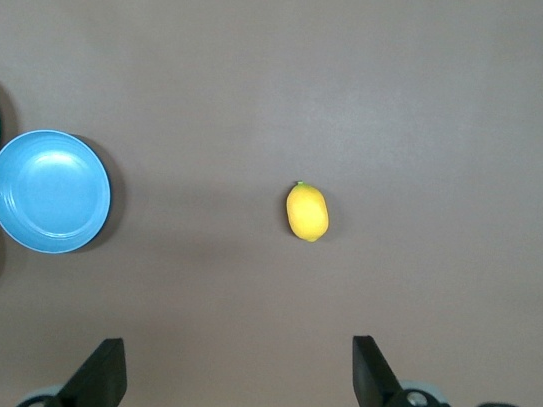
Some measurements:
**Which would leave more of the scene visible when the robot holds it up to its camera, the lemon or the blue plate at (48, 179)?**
the lemon

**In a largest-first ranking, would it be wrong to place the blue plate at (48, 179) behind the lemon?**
yes

